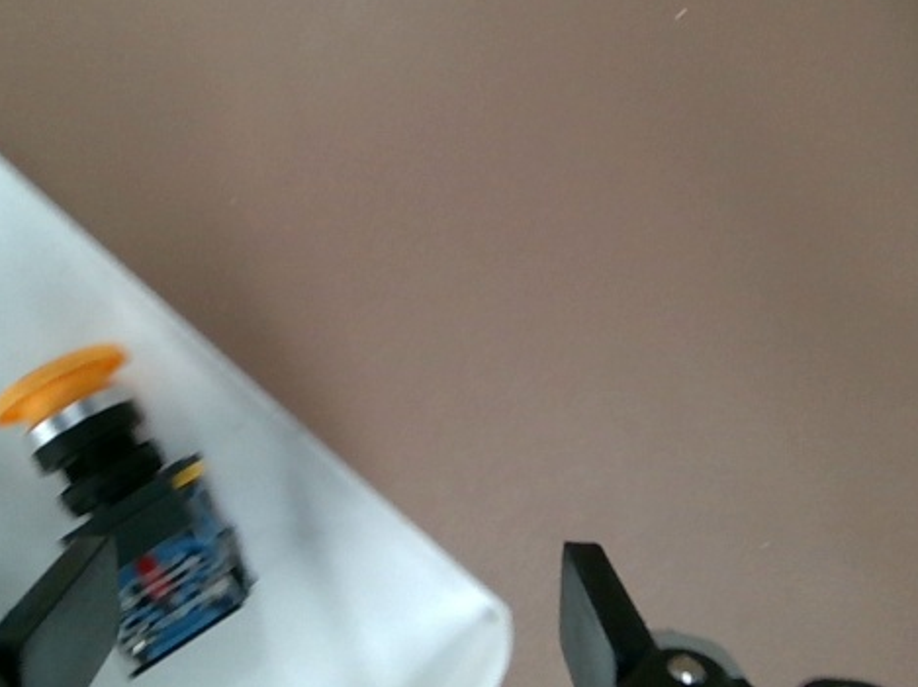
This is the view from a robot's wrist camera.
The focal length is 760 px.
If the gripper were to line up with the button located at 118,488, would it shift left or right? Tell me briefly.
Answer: That's left.
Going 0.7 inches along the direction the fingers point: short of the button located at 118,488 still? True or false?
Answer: True.
